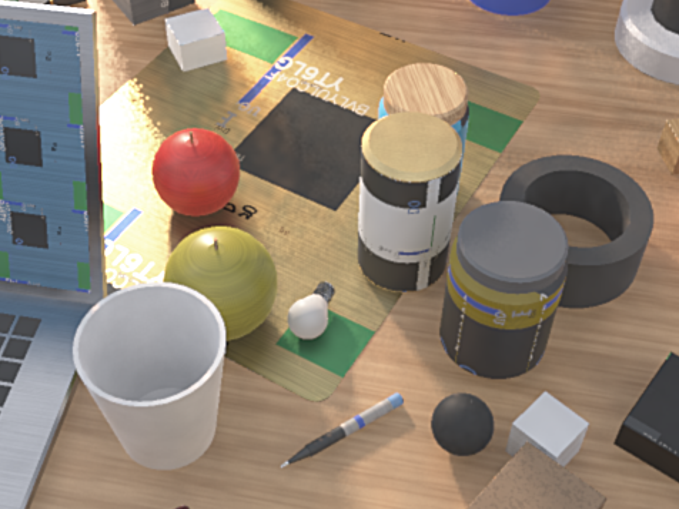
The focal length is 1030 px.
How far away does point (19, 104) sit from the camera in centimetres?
66.0

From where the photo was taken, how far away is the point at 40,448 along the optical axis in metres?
0.648

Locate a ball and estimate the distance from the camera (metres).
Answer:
[462, 424], 0.635 metres

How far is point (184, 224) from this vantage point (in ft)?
2.589

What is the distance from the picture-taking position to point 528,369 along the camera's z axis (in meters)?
0.697

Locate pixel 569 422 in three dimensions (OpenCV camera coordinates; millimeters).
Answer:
(142, 104, 642)

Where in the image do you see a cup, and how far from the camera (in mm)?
(154, 364), 671 mm

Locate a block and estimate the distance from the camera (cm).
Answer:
(548, 429), 63.8 cm

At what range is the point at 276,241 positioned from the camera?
2.556 ft

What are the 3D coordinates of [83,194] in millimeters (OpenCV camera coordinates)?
(-171, -40, 683)

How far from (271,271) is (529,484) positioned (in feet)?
0.708

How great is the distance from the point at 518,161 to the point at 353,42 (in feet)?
0.668

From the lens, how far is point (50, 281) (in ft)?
2.360

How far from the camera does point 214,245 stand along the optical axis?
674 millimetres

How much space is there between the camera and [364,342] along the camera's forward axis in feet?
2.358
